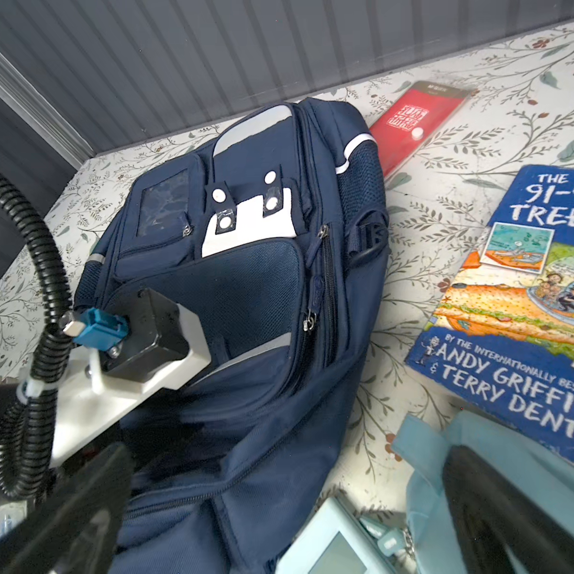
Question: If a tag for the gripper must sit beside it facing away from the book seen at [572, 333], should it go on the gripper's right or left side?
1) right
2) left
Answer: 2) left

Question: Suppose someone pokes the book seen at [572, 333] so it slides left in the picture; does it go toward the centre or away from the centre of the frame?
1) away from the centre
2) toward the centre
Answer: 2) toward the centre

